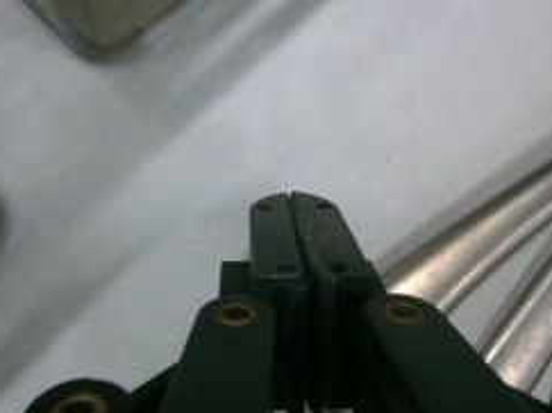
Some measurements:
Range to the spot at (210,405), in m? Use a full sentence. Measured from the camera, the spot at (210,405) is 0.051m away.
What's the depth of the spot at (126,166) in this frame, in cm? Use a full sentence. The z-distance from the camera to the spot at (126,166) is 11.3cm.
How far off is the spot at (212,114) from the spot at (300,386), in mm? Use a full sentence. The 3D distance between the spot at (300,386) and the spot at (212,114) comes to 69mm.
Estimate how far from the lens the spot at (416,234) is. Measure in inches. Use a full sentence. The spot at (416,234) has a depth from the camera of 4.7in.
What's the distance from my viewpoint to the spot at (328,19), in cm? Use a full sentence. Measured from the camera, the spot at (328,19) is 13.2cm away.
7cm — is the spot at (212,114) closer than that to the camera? No.
